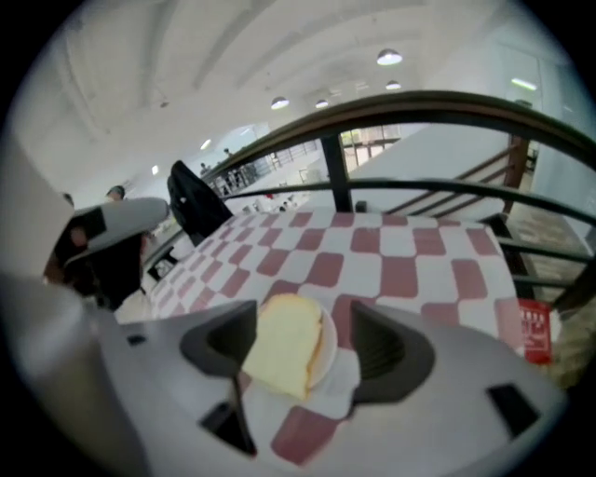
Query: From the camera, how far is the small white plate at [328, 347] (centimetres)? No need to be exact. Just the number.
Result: 16
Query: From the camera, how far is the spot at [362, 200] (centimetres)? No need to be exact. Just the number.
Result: 193
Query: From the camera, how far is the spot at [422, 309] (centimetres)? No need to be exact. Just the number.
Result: 15
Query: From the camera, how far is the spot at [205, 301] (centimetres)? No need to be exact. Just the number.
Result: 30
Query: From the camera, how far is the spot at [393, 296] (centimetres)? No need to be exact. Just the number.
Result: 19
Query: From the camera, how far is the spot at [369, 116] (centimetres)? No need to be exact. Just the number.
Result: 26
